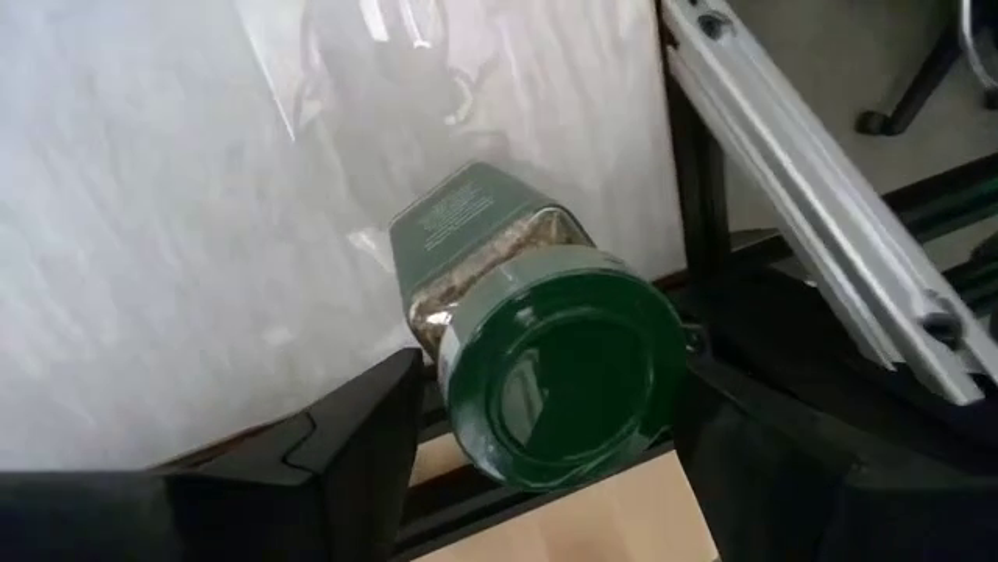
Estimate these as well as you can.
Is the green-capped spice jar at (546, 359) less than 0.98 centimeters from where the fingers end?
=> No
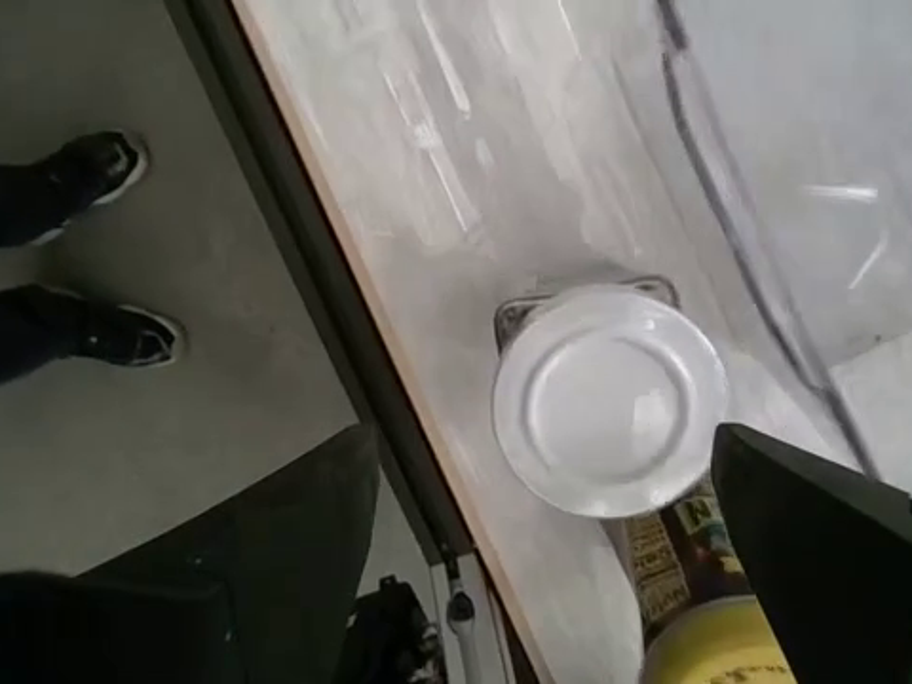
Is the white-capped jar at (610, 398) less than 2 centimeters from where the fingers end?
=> No
